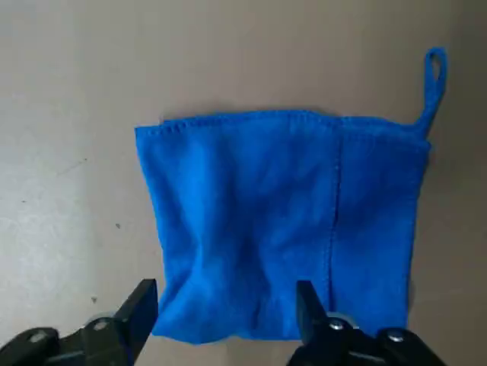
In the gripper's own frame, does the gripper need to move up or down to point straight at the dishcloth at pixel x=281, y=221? up
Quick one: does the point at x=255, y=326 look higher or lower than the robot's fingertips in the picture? lower
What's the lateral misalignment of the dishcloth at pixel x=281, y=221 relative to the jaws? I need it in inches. right 1.3
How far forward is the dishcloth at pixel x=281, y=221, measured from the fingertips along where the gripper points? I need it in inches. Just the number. 1.3
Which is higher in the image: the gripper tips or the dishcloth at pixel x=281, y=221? the dishcloth at pixel x=281, y=221
